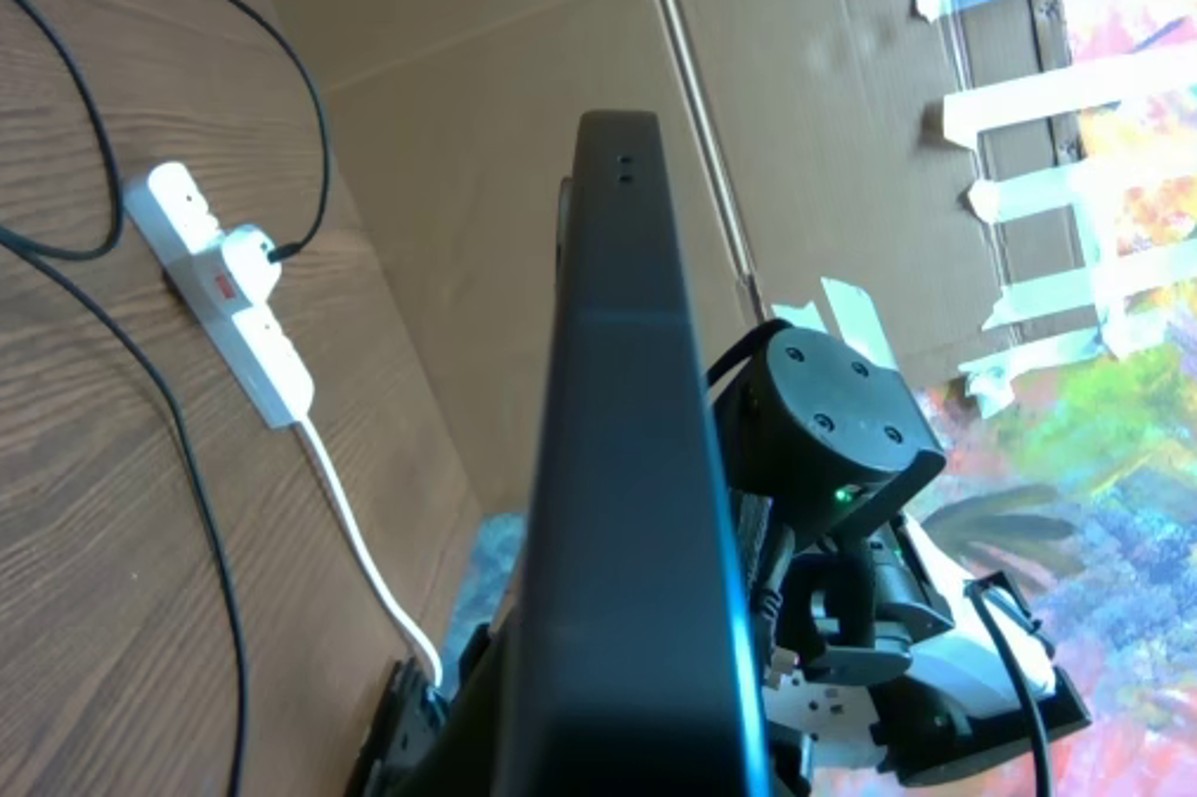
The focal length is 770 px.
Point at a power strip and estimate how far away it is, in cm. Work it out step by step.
Position in the image: (221, 273)
Edge pixels: (159, 168), (312, 396)
Size in pixels = sqrt((312 - 159)**2 + (396 - 168)**2) = 275 px
True size ~ 19.9 cm
Distance from the camera = focal length * true size / size in pixels = 770 * 19.9 / 275 = 55.7 cm
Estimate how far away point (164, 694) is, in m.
0.404
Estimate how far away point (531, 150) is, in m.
0.943
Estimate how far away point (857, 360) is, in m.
0.261
